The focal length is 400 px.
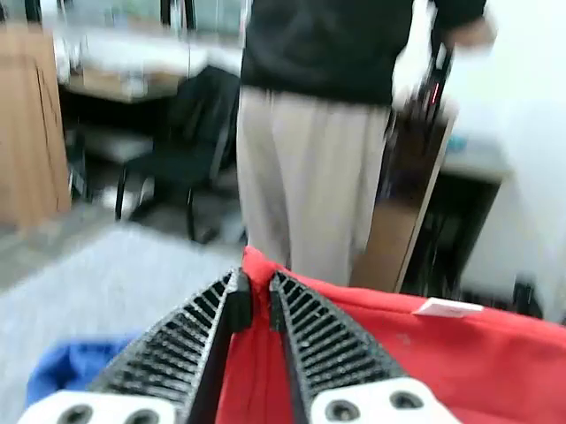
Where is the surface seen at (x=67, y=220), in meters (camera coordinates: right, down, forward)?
(-0.994, 0.067, 1.976)

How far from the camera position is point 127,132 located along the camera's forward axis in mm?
2262

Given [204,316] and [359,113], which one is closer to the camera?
[204,316]

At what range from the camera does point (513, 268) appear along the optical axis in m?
1.45

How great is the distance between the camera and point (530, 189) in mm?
1323

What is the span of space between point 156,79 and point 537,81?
64.56 inches

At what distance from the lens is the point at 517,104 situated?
1286mm

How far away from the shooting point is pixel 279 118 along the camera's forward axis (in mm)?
738

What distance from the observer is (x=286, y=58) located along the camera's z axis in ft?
2.25

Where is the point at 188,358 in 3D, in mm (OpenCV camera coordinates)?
(-18, 33, 89)

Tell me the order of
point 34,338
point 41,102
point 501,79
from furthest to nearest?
point 41,102 → point 501,79 → point 34,338

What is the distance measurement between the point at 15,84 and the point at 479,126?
5.909 ft

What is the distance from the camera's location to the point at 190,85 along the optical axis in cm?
200.4

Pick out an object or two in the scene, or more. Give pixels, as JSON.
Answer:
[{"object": "red shirt", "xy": [424, 370]}]

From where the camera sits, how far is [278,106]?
2.401 ft

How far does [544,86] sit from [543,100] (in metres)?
0.04

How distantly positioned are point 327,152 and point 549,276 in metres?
1.10

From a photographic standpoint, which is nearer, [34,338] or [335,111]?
[34,338]
